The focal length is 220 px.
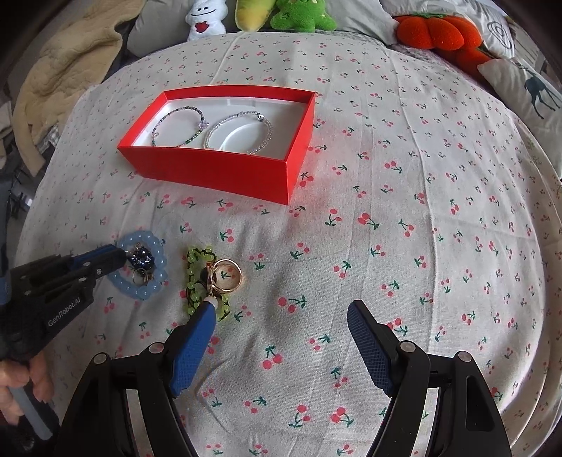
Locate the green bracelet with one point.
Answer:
(191, 281)

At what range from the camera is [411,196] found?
173 millimetres

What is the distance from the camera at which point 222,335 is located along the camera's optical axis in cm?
14.0

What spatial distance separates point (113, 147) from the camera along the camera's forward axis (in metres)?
0.221

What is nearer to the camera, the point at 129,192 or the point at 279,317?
the point at 279,317

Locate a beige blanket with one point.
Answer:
[63, 70]

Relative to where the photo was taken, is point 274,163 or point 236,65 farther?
point 236,65

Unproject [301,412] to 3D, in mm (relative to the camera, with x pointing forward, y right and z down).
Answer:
(111, 13, 108)

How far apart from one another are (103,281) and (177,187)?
12.0cm

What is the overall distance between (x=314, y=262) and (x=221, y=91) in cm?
18.8

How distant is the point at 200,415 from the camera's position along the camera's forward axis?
0.107 m

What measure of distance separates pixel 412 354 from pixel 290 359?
0.285 feet

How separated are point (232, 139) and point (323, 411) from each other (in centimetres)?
22.1

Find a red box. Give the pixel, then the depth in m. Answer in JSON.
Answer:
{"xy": [218, 168], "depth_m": 0.151}

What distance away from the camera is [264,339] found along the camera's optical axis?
0.137 metres

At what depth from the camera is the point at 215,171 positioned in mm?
156

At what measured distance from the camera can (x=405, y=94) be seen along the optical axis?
0.755 ft

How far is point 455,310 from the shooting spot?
13.1 centimetres

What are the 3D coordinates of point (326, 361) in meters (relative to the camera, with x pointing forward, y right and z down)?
(0.129, 0.030, 0.077)
